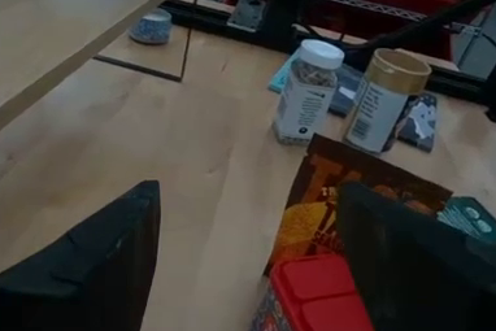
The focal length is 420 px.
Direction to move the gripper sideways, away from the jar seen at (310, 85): left.
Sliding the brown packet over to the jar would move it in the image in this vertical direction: up.
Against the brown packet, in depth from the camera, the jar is farther.
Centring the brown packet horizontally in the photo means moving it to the left.
